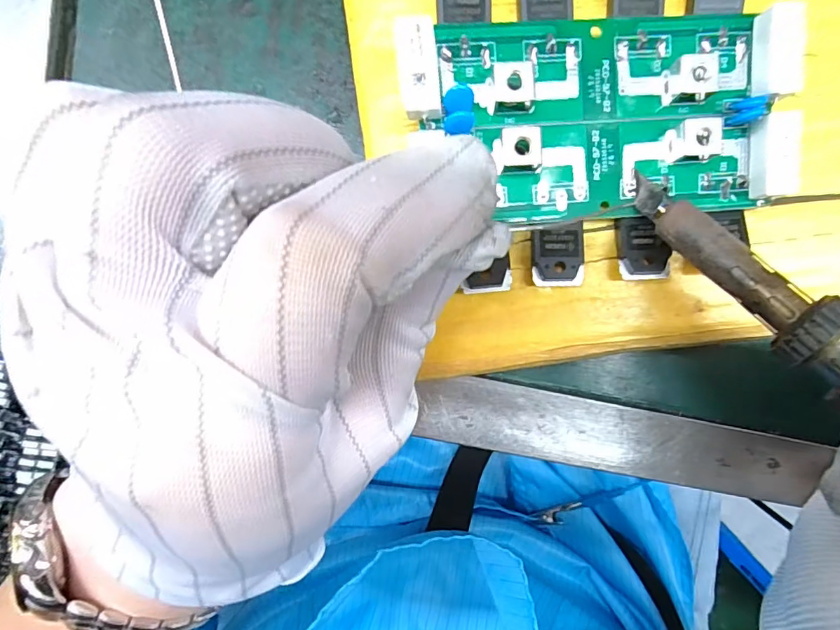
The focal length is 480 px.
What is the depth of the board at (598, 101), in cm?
13.4
